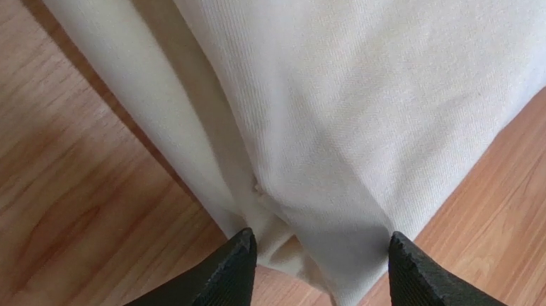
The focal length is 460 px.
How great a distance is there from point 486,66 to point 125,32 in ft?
0.431

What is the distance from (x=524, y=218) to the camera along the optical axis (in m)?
0.275

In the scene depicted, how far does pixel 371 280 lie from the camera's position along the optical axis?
0.158m

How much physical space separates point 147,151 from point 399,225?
0.088 m

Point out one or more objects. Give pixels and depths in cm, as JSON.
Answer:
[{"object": "cream shirt", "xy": [372, 63], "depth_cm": 15.2}]

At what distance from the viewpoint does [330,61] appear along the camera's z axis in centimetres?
14.4

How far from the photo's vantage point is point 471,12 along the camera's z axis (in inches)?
6.64

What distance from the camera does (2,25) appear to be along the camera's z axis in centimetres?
10.6

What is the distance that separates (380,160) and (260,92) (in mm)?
50

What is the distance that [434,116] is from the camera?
0.163 m

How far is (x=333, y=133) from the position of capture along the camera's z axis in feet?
0.480

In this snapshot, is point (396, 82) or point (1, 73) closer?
point (1, 73)

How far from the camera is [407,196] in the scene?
0.521 ft

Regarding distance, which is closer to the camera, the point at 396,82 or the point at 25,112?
the point at 25,112

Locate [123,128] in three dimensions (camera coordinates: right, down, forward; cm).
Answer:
(-3.8, -0.6, 12.4)

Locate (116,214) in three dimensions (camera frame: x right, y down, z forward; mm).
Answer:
(-42, 17, 127)

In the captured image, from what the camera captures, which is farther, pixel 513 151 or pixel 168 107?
pixel 513 151
